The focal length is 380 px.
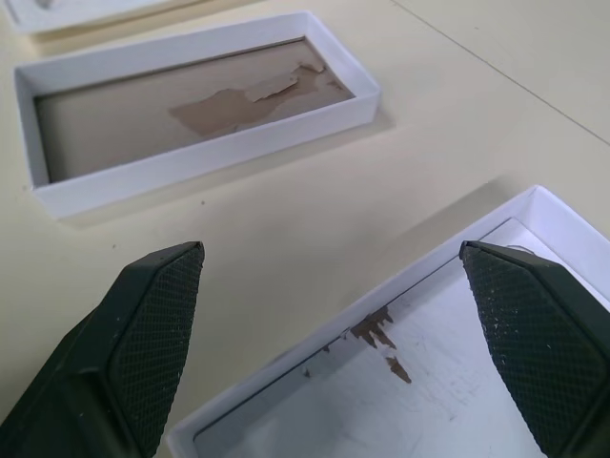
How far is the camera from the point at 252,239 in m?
0.180

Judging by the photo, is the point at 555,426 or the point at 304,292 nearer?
the point at 555,426

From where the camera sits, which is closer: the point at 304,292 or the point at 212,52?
the point at 304,292

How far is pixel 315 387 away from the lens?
0.143 meters

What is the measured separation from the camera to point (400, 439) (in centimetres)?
13.7

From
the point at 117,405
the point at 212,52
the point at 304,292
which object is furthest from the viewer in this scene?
the point at 212,52

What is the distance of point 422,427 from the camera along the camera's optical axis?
0.140 m

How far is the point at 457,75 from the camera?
27.2 centimetres

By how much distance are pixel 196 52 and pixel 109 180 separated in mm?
121

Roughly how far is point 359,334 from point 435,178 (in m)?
0.105

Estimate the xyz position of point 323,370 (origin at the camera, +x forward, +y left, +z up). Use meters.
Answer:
(0.147, -0.009, -0.056)

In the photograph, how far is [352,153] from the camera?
21.8 cm

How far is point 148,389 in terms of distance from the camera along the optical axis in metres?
0.066

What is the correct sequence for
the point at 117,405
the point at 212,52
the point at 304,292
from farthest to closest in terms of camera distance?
the point at 212,52, the point at 304,292, the point at 117,405

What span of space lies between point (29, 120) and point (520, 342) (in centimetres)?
23.8

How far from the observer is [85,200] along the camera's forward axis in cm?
17.7

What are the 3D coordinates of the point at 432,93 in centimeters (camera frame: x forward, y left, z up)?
(25.6, -9.1, 9.2)

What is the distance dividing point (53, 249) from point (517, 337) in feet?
0.598

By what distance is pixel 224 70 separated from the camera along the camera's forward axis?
25.0cm

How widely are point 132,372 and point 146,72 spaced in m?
0.230

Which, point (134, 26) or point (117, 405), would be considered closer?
point (117, 405)

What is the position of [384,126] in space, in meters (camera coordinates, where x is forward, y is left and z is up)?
(0.234, -0.053, 0.064)

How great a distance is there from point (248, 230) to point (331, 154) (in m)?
0.070
